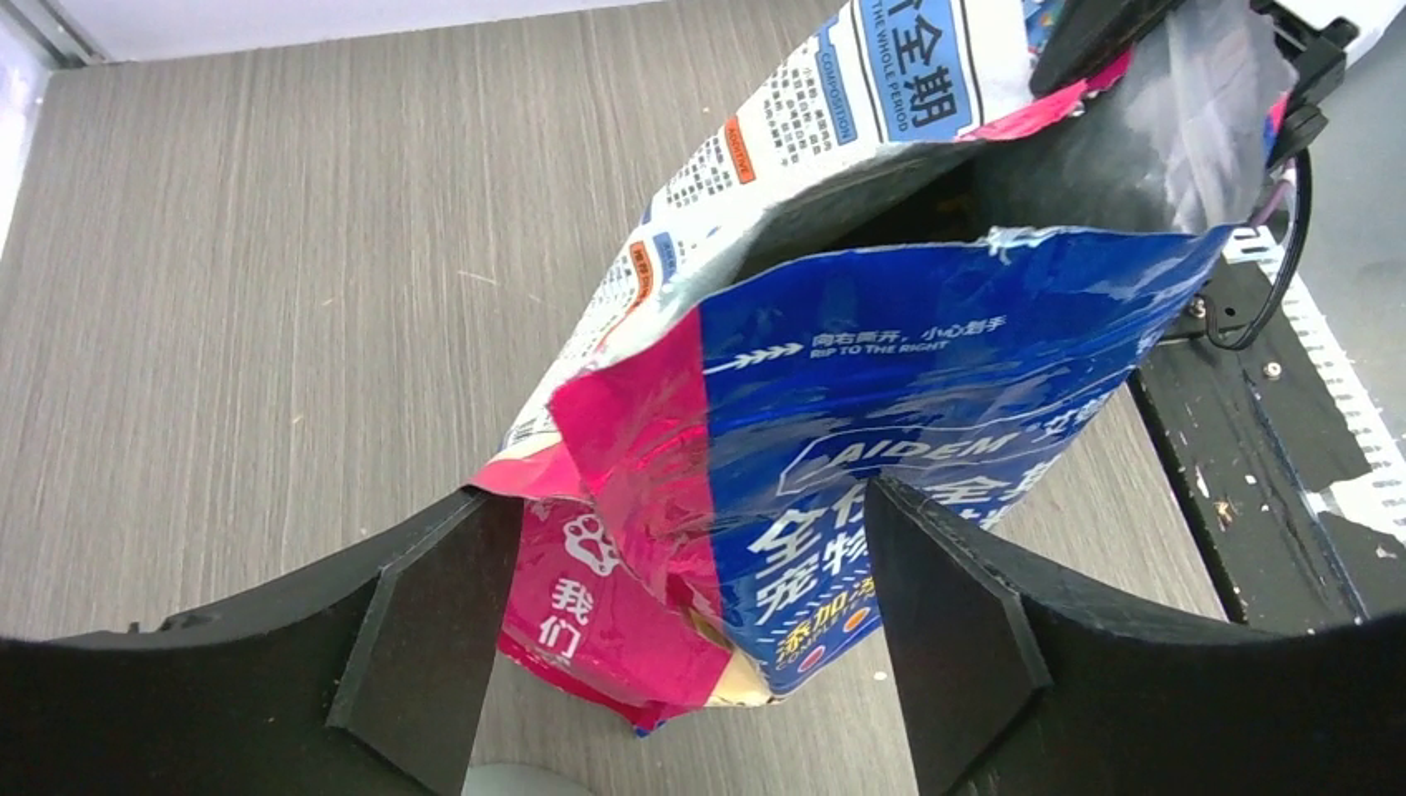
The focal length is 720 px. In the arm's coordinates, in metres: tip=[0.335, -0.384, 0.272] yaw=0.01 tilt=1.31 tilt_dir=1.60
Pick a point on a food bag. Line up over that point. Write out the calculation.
Food bag: at (841, 332)
Going straight down, the gripper lands at: (687, 487)
Gap right in the image ~ 0.028 m
Gap up in the image ~ 0.014 m
Image right, in the arm's axes = (cos(yaw), sin(yaw)) = (cos(0.01), sin(0.01)) = (1.000, 0.010)
Image up, in the arm's axes = (-sin(yaw), cos(yaw)) = (-0.010, 1.000)
Move = gap right * image right + gap up * image up = 0.028 * (1.000, 0.010) + 0.014 * (-0.010, 1.000) = (0.028, 0.014) m
Goal = tip + move = (0.335, -0.384) + (0.028, 0.014) = (0.363, -0.370) m
Distance to move = sqrt(0.028**2 + 0.014**2) = 0.031 m
Lined up before the move (within 0.02 m)? 0.031 >= 0.02, so no
